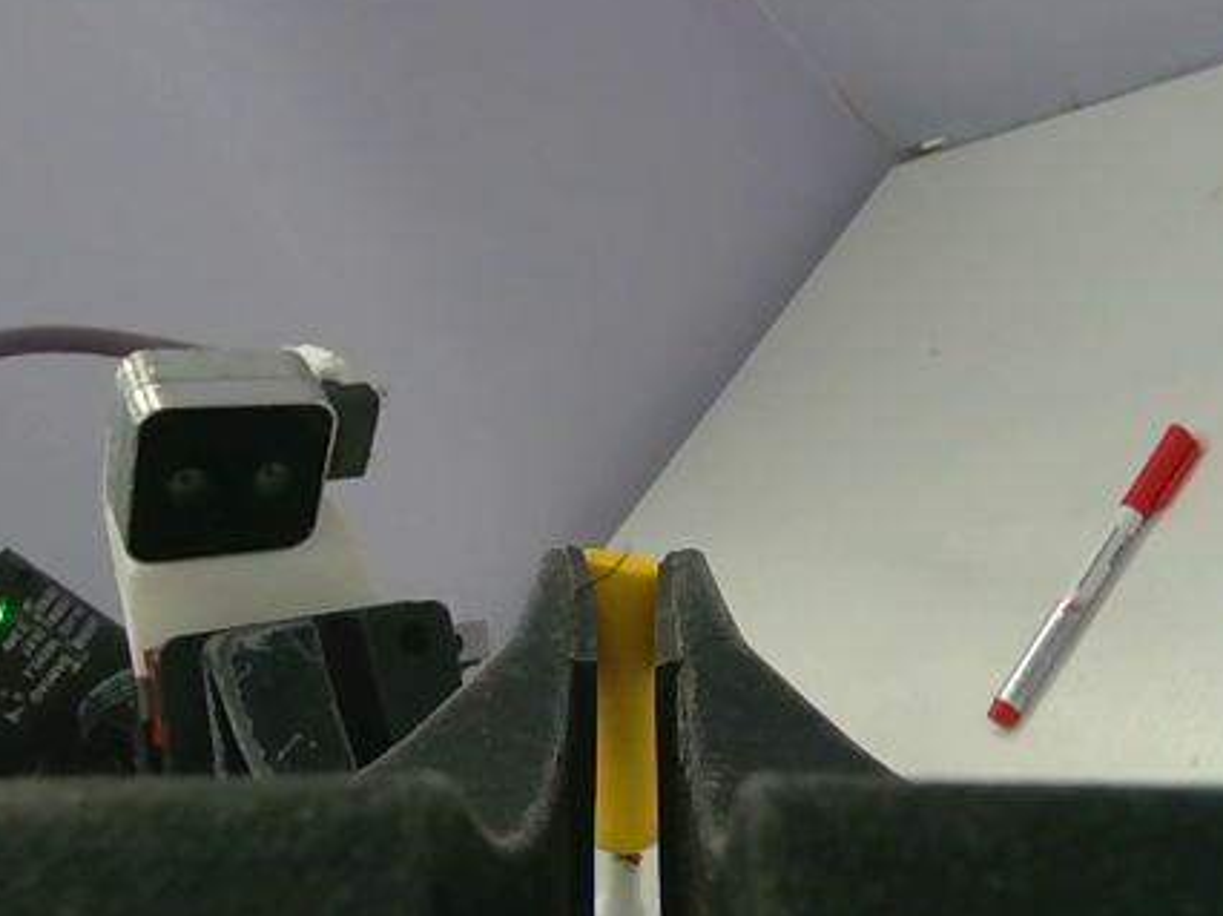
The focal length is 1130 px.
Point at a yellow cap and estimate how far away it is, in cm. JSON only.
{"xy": [624, 575], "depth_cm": 13.0}
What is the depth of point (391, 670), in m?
0.237
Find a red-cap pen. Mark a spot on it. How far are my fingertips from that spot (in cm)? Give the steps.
Where the fingertips would meet: pixel (630, 574), depth ≈ 15.0 cm
Red-cap pen: pixel (1172, 455), depth ≈ 44.2 cm
Ahead = object depth - fingertip depth = 44.2 - 15.0 = 29.2 cm
Right of the fingertips ≈ 21.1 cm
Down from the fingertips ≈ -1.6 cm
Total distance = √(ahead² + right² + down²) = √(29.2² + 21.1² + (-1.6)²) = 36.1 cm
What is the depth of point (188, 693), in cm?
22.6
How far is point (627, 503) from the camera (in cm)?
87.2
